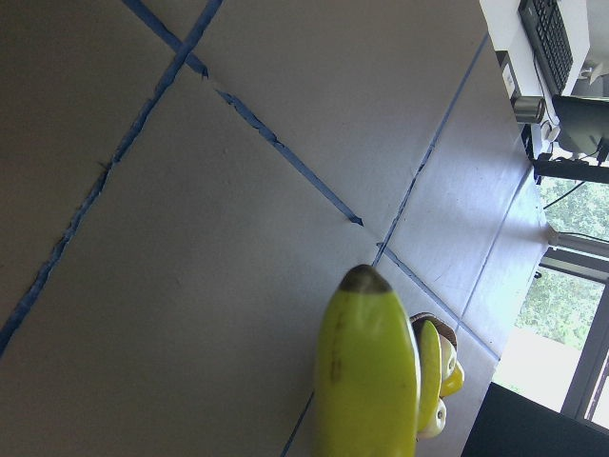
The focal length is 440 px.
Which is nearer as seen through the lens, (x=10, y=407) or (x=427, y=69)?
(x=10, y=407)

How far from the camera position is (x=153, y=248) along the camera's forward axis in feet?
1.228

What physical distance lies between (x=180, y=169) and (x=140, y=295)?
11.2 cm

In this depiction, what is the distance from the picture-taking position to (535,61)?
1.134 metres

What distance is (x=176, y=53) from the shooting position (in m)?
0.348

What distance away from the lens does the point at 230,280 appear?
0.446m

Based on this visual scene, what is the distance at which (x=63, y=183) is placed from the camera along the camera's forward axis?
0.311 m

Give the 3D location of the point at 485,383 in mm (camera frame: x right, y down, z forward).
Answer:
(481, 405, 1175)

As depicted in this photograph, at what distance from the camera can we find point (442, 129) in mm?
685

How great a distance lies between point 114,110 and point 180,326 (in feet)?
0.654

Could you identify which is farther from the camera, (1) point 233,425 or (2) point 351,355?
(1) point 233,425

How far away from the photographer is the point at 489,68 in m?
0.751

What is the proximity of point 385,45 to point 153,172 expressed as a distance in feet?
1.093

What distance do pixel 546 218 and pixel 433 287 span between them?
0.679 metres

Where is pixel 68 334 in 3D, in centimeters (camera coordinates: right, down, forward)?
(-18.2, 8.0, 33.9)

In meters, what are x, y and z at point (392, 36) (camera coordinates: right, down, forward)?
(0.107, -0.237, 0.540)

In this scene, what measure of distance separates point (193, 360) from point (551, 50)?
48.26 inches

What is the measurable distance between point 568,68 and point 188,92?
1.349 m

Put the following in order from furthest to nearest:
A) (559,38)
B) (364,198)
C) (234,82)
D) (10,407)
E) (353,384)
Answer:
(559,38) → (364,198) → (234,82) → (10,407) → (353,384)

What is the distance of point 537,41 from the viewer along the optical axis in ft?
3.584

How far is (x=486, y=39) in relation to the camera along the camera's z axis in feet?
2.356

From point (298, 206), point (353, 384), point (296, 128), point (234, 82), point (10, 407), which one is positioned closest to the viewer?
point (353, 384)

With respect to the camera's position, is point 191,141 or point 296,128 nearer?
point 191,141
